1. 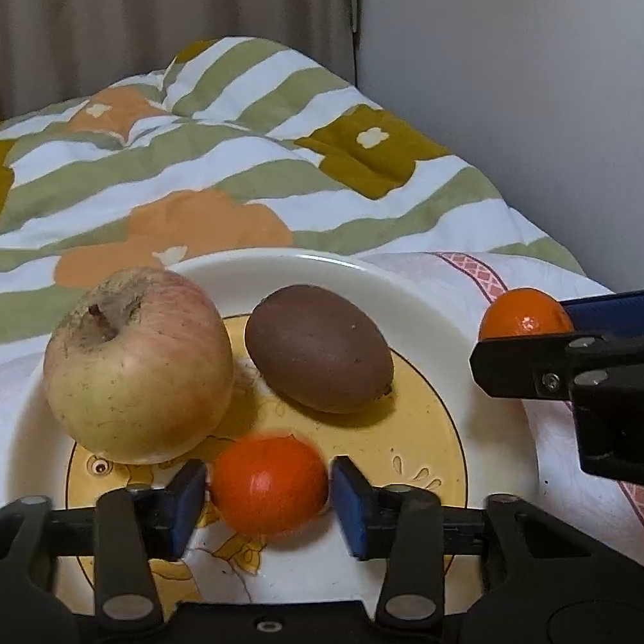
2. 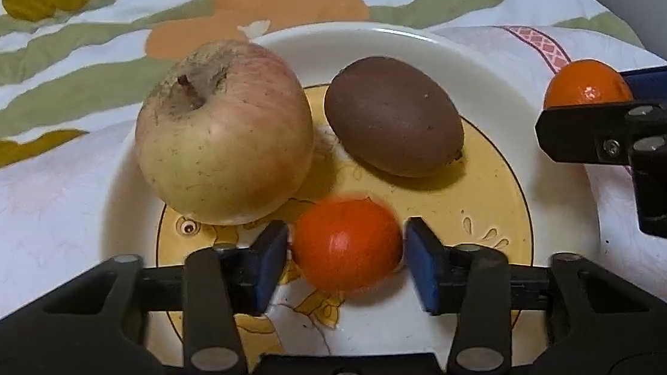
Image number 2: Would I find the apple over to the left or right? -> left
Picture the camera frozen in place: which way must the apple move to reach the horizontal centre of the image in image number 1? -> right
